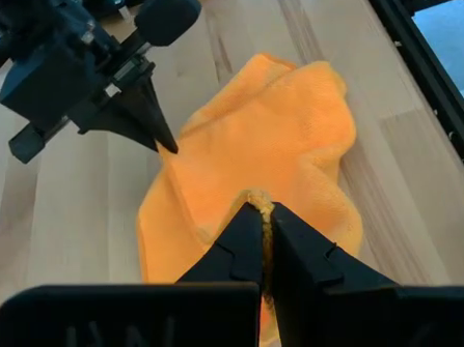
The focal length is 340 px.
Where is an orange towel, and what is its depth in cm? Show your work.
Position in the image: (267, 139)
Edge pixels: (157, 177), (347, 149)
Size in the image = √((347 - 157)² + (177 - 149)²) = 192 px
Real size ≈ 18.1 cm
Distance = focal length · real size / size in the image = 340 · 18.1 / 192 = 32.1 cm
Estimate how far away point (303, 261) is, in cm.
6.7
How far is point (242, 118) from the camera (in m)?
0.33
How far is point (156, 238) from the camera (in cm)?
31.5
